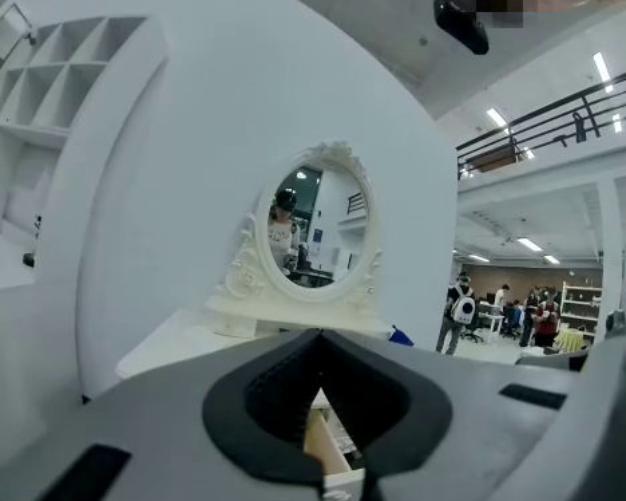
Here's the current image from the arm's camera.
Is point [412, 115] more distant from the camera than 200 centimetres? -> nope
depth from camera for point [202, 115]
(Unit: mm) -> 711 millimetres
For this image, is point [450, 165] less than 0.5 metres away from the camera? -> nope
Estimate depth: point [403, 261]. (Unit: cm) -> 97.6 centimetres
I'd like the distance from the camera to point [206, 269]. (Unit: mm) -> 739 millimetres
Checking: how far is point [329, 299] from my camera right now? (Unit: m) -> 0.849 metres
